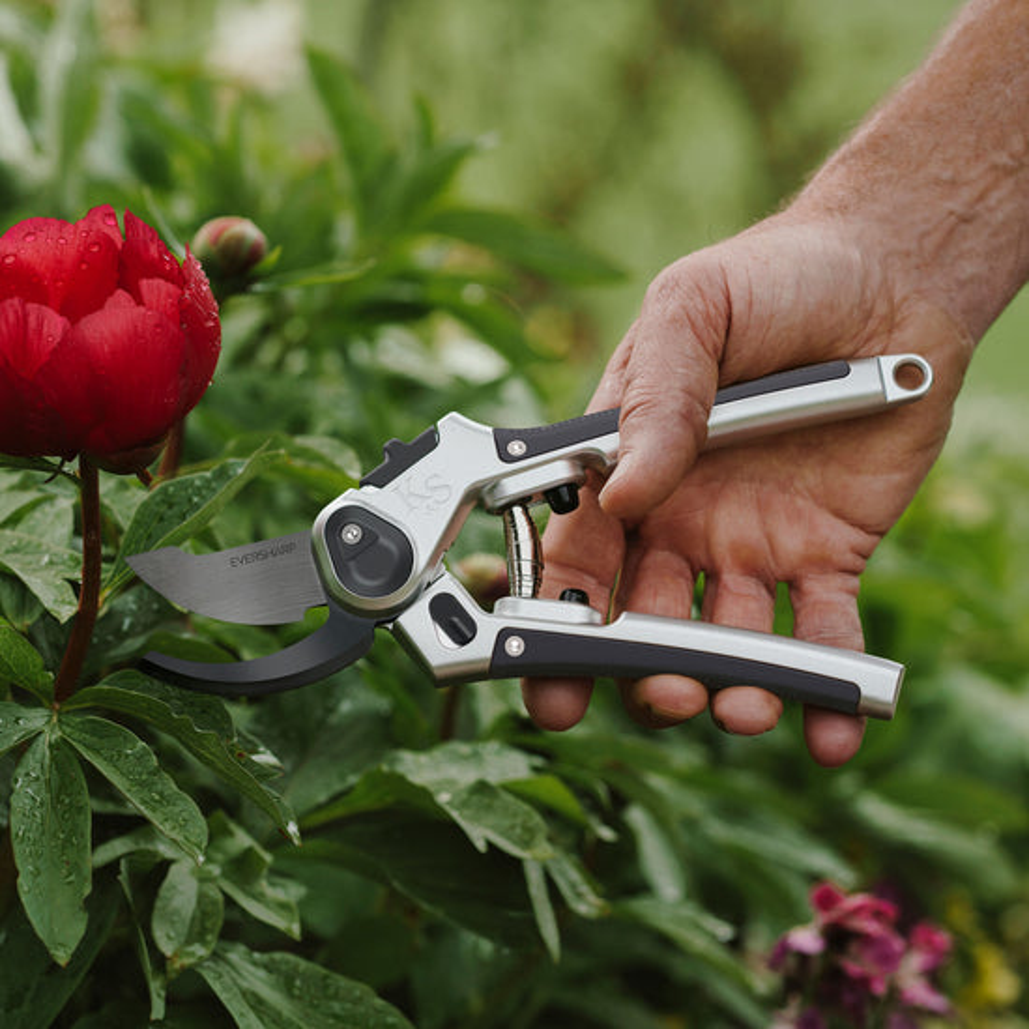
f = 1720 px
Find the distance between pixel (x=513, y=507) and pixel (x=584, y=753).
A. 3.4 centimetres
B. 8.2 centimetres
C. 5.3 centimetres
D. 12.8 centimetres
B.
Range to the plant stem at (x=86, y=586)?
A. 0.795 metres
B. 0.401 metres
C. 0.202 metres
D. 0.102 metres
B.
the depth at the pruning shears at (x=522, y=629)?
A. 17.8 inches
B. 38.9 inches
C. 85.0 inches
A.
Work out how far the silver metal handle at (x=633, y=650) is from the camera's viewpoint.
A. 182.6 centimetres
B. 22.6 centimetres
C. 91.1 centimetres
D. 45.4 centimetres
D.
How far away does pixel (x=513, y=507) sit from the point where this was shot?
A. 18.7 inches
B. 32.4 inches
A.
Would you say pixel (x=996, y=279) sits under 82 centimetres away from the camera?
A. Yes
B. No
A.
